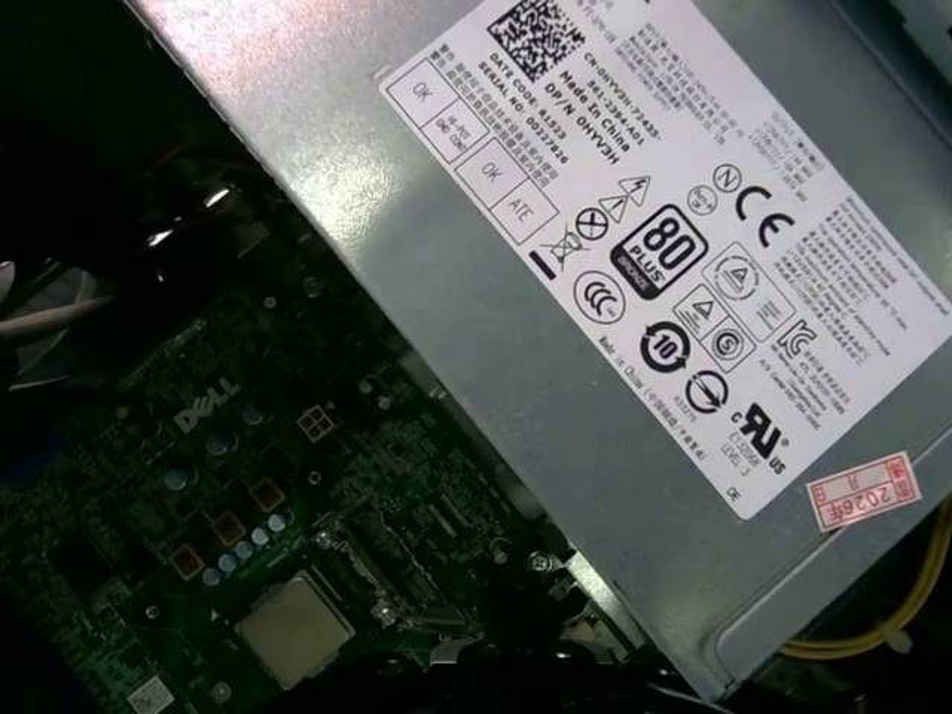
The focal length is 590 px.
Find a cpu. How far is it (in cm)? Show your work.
Position in the image: (293, 628)
Endpoints: (266, 595), (324, 666)
Size in pixels = sqrt((324 - 266)^2 + (666 - 595)^2) = 92 px
Actual size: about 3.3 cm
Depth = focal length * actual size / size in pixels = 590 * 3.3 / 92 = 21.2 cm
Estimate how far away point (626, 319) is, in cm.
8.0
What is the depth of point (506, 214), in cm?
8.0
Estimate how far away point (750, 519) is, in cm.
7.9
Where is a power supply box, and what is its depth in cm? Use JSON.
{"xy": [595, 372], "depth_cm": 7.9}
